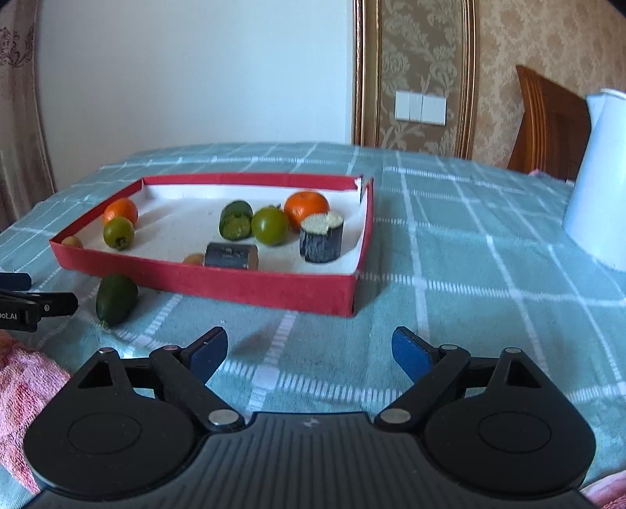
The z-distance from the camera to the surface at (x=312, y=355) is sixteen centimetres.
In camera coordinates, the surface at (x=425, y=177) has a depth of forty-five centimetres.
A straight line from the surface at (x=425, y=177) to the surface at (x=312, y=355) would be thirty-nine centimetres long.
